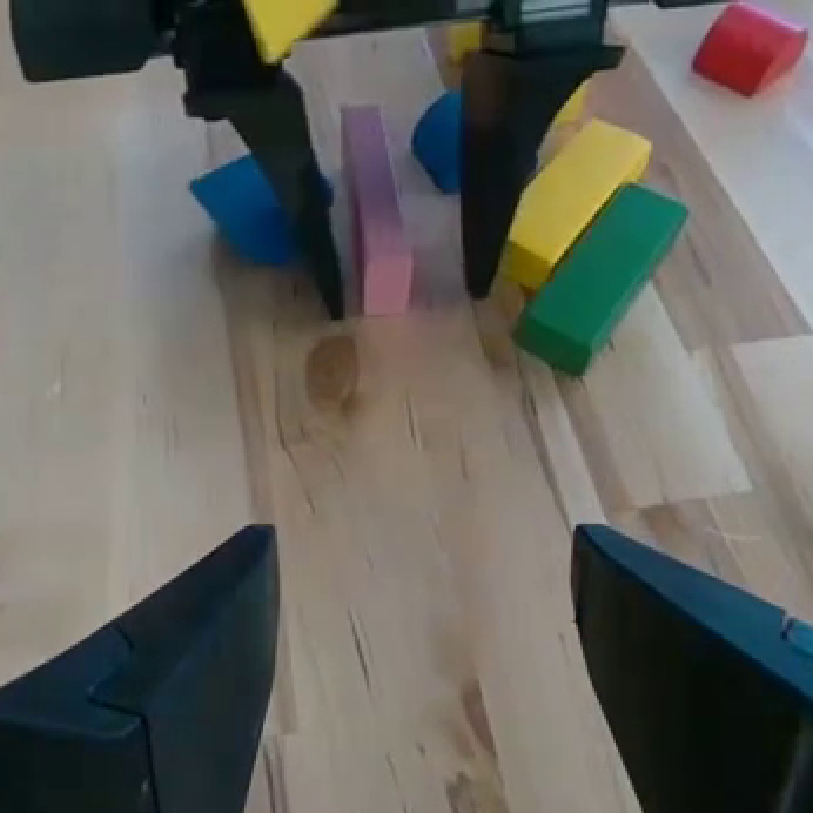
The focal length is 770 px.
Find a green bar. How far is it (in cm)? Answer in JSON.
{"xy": [569, 318], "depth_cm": 22.6}
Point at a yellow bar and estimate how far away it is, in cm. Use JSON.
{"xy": [600, 160], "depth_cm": 26.4}
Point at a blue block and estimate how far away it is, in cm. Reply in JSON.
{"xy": [438, 128], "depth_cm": 27.4}
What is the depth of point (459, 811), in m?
0.167
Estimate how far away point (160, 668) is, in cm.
6.5
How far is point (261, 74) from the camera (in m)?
0.187
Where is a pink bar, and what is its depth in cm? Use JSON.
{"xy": [381, 238], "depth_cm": 23.2}
